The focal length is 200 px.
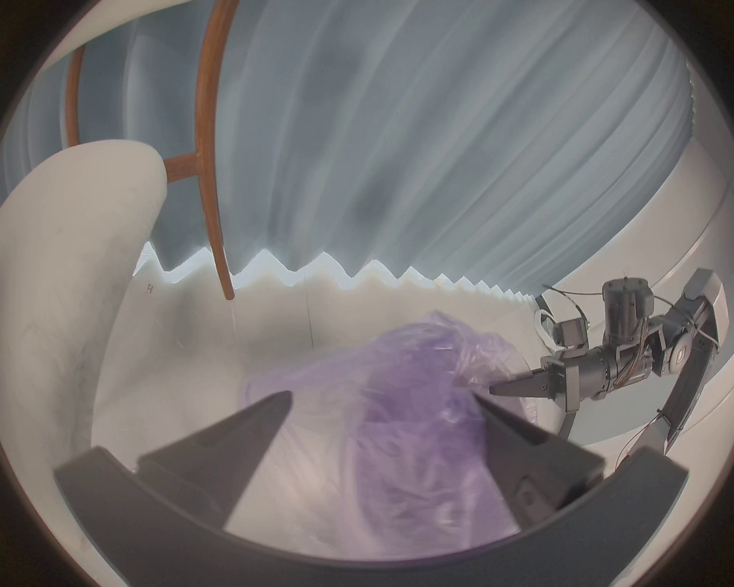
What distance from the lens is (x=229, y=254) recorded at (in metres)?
0.400

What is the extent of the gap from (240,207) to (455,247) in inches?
28.11

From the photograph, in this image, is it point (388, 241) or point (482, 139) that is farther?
point (388, 241)

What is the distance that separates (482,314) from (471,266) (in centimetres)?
30.5

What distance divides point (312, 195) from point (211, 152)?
0.215 m

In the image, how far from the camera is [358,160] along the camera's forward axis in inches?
15.41

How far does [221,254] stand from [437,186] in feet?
1.903

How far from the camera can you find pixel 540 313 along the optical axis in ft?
4.846

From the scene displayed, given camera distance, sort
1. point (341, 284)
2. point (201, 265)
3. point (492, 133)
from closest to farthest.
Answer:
point (492, 133) → point (201, 265) → point (341, 284)

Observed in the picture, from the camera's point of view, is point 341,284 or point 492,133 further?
point 341,284

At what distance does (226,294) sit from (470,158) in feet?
2.430

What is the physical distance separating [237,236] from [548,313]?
2335 mm

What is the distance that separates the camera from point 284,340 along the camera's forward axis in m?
0.490

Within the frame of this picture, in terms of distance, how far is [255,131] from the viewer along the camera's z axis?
249 mm

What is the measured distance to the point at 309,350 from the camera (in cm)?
50.7

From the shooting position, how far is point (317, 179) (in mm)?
349

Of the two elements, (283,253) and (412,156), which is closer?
(412,156)

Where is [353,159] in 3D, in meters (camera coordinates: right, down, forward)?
(-0.030, -0.286, 0.371)

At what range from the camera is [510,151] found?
377mm

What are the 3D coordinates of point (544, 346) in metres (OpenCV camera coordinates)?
(1.500, 0.446, 1.292)

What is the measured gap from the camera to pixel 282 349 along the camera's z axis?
0.476 metres

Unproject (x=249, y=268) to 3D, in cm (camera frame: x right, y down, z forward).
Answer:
(-35.5, -7.5, 54.1)

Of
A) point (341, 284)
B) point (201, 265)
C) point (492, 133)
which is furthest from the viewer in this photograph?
point (341, 284)
